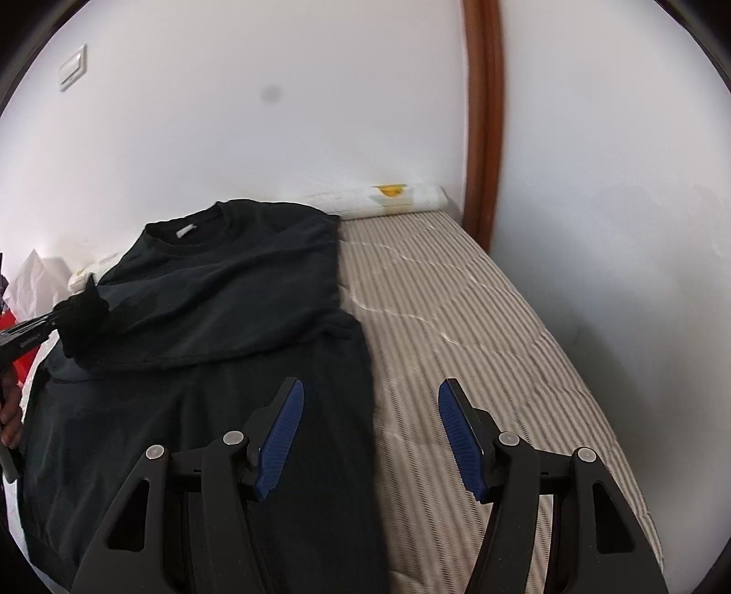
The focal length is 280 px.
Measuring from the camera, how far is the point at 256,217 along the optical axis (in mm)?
427

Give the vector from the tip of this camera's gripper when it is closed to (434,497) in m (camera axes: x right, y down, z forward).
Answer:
(0.043, 0.089, 0.036)

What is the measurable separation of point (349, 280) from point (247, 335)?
14.0 cm

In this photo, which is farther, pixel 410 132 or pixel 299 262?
pixel 410 132

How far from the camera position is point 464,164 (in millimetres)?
505

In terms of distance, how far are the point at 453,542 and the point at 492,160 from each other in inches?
22.50

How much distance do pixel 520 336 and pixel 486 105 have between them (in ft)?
1.409

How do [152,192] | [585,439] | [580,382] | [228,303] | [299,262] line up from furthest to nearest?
1. [152,192]
2. [299,262]
3. [228,303]
4. [580,382]
5. [585,439]

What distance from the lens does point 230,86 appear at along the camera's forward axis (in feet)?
1.065

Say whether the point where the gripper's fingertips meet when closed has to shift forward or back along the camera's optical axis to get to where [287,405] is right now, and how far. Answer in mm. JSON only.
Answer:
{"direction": "back", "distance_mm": 32}

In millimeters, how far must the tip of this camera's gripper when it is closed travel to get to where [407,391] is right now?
109

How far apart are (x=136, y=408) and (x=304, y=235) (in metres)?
0.320

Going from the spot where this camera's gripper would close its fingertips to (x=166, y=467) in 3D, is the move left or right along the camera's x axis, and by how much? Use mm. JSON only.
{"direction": "left", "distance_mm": 59}

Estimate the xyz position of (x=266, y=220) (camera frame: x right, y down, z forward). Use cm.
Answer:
(-16.9, -15.2, 42.8)

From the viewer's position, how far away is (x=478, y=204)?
1.745 feet

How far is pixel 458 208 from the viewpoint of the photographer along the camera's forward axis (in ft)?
1.863

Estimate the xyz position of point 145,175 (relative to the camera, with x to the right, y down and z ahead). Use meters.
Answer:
(-0.435, -0.269, 0.378)

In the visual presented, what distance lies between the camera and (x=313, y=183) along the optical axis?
0.482 m

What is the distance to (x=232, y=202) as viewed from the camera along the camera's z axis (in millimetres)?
415

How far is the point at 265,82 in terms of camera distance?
0.337m

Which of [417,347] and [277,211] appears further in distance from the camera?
[277,211]

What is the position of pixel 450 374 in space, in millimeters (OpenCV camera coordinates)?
(70, 52, 239)

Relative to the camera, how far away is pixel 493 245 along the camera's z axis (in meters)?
0.556

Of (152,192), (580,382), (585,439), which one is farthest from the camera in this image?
(152,192)

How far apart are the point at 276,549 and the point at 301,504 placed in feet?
0.133

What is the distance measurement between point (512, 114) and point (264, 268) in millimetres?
477

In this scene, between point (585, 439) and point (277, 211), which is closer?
point (585, 439)
